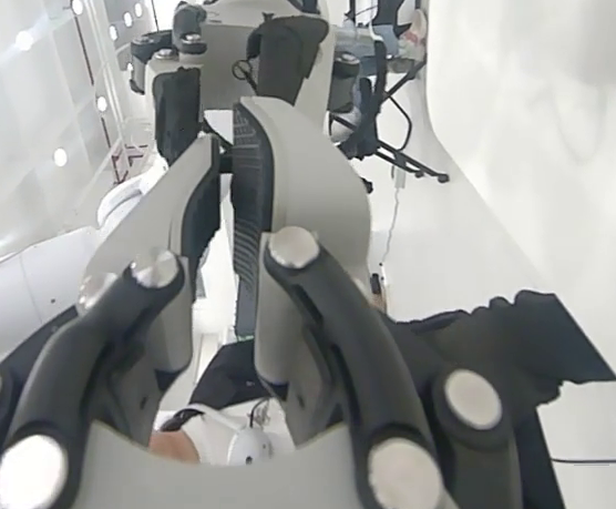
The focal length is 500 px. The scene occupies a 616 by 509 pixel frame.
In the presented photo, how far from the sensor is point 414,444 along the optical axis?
0.239 feet

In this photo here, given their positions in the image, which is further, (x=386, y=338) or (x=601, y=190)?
(x=601, y=190)

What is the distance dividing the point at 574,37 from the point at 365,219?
210 mm

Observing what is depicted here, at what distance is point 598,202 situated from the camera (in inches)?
10.50

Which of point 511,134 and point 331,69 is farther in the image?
point 511,134

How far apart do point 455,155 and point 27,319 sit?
16.95 inches

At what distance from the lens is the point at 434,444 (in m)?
0.079

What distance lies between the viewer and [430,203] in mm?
3257

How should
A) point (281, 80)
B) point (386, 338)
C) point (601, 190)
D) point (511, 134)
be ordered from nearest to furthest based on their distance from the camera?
point (386, 338) < point (281, 80) < point (601, 190) < point (511, 134)

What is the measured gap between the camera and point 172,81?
15.3 cm

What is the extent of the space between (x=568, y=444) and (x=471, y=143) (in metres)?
1.645

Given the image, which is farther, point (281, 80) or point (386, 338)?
point (281, 80)

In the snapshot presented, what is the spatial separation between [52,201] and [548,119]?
6884 millimetres

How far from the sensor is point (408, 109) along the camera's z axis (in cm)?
336.7

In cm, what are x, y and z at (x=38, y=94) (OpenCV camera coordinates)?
(-344.7, -200.4, 555.9)

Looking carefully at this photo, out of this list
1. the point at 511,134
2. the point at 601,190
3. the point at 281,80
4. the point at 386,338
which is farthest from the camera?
the point at 511,134

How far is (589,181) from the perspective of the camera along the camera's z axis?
26.9 centimetres

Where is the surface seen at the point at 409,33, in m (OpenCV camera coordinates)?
(0.613, -1.345, 2.881)

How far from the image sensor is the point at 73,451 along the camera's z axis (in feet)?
0.211

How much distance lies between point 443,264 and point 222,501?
3.201 m

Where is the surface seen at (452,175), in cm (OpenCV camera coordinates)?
(76.1, -46.3, 280.3)

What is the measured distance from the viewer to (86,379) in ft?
0.238
